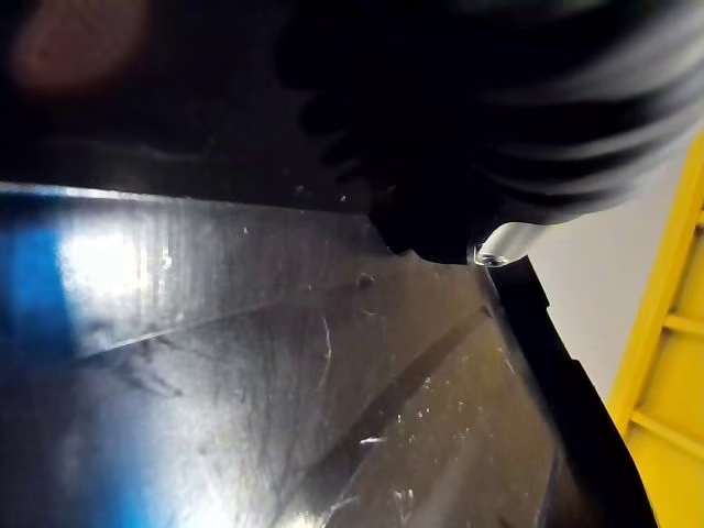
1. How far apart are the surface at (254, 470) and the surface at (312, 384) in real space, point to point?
Roughly 22 mm in a straight line.
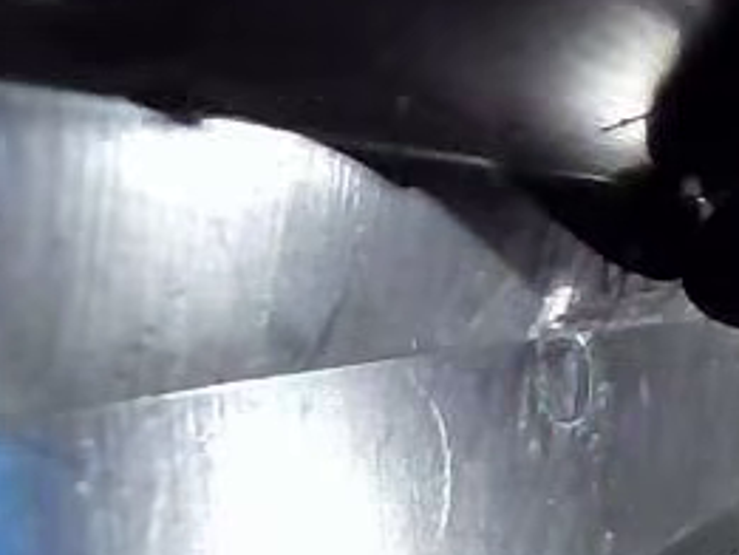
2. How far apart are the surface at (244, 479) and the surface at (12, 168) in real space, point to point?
Roughly 33 mm in a straight line.
